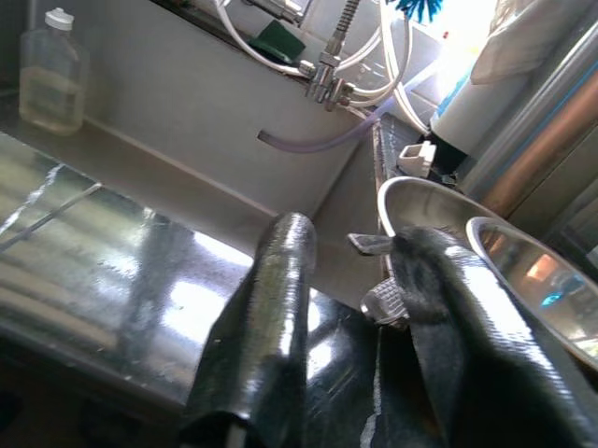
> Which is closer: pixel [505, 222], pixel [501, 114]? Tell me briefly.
Pixel [505, 222], it seems.
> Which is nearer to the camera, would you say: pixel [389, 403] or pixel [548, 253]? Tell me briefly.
Closer: pixel [389, 403]
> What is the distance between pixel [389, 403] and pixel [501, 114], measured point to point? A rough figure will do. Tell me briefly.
roughly 0.39 m
